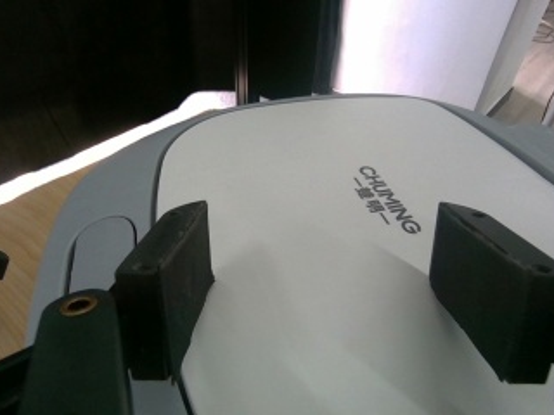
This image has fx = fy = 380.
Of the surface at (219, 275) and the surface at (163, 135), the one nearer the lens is the surface at (219, 275).
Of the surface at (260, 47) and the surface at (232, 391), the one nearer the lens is the surface at (232, 391).
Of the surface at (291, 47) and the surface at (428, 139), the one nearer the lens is the surface at (428, 139).
